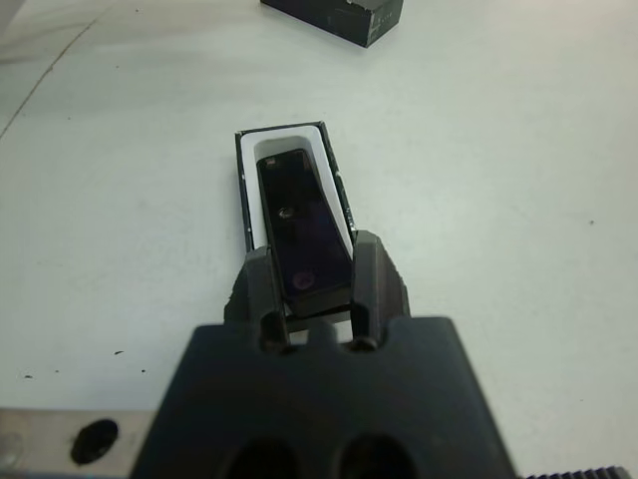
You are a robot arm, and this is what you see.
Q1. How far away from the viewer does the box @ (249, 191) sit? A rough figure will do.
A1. approximately 5 in

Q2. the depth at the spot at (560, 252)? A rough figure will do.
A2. approximately 6 in

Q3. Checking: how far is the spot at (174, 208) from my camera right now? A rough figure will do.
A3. approximately 6 in

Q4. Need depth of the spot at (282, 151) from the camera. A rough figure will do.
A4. approximately 6 in

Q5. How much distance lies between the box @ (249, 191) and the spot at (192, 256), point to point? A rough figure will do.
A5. approximately 2 in

